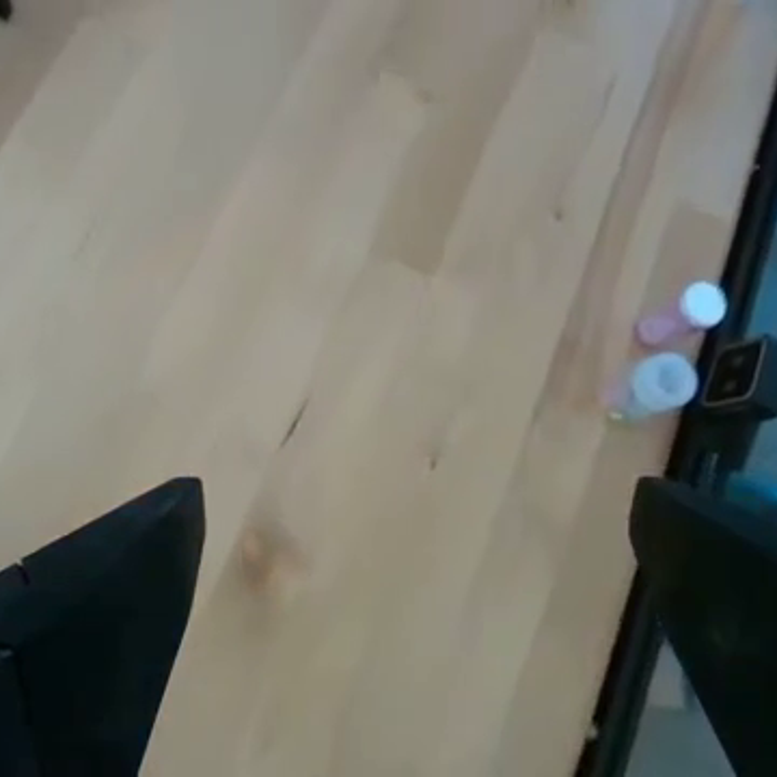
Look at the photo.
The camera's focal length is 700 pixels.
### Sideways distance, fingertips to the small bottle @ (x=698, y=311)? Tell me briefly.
For the small bottle @ (x=698, y=311): 194 mm to the right.

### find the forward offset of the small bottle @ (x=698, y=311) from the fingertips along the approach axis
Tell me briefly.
Estimated 308 mm.

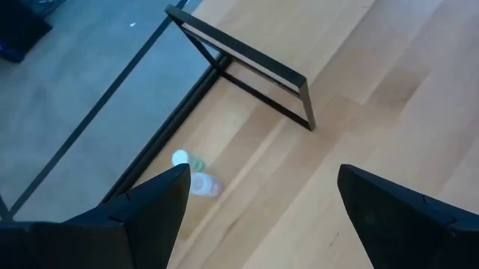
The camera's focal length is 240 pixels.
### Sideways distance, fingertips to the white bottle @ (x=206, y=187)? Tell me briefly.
For the white bottle @ (x=206, y=187): 61 mm to the left.

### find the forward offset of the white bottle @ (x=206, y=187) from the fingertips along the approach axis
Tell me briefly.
Estimated 208 mm.

